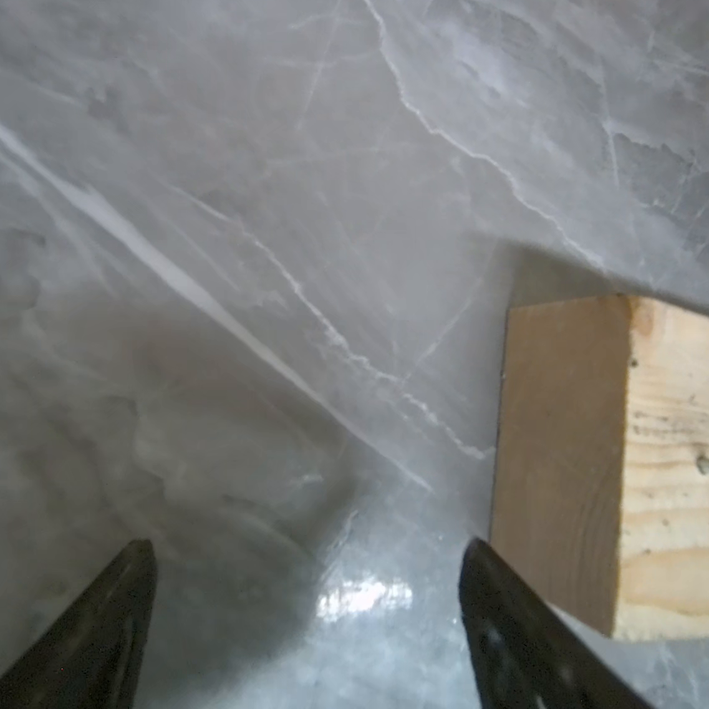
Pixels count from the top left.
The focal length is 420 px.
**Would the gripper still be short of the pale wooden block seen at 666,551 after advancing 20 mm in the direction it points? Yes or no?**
No

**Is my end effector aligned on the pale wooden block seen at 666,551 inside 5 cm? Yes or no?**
No

